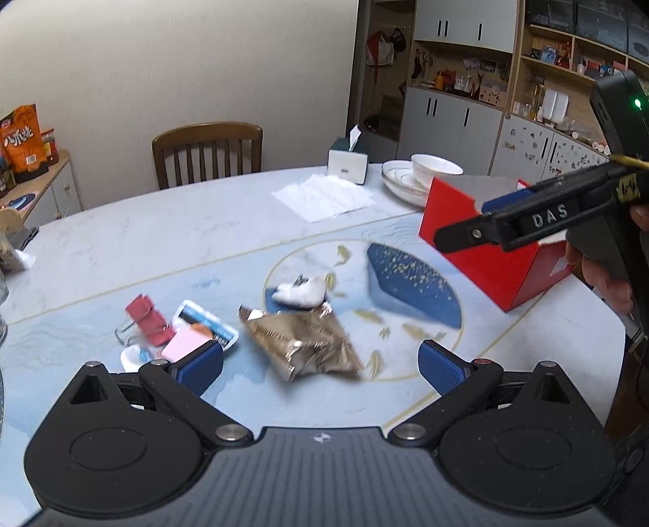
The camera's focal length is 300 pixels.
Please estimate how far the spot at pixel <315, 376> lies from the spot at pixel <403, 144>.
A: 611 centimeters
B: 279 centimeters
Answer: B
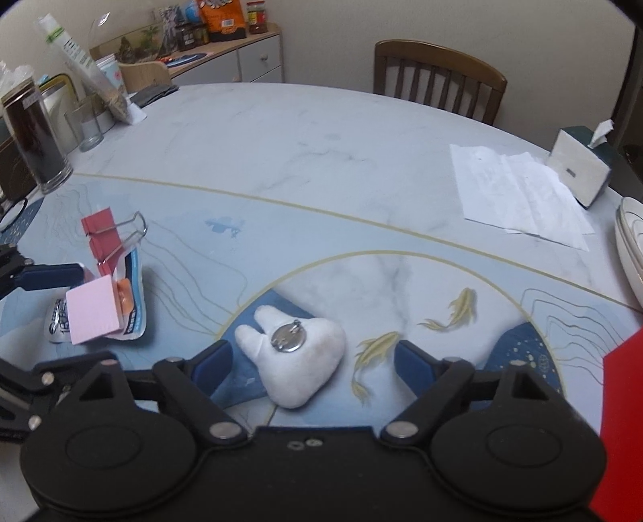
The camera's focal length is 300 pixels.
Please estimate how far the spot at pixel <117, 351> lies from the spot at pixel <94, 311>.
A: 6 centimeters
B: 3 centimeters
Answer: B
